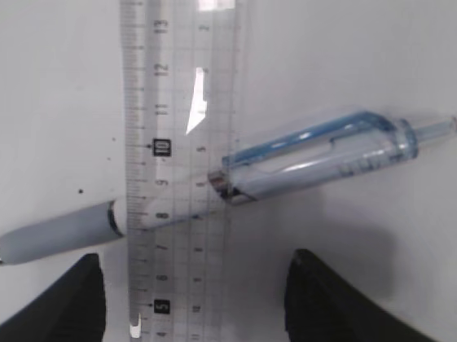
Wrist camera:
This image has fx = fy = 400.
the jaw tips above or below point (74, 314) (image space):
above
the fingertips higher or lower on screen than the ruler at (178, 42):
lower
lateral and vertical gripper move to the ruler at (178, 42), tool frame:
4 mm to the left / 61 mm up
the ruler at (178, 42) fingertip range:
65 mm
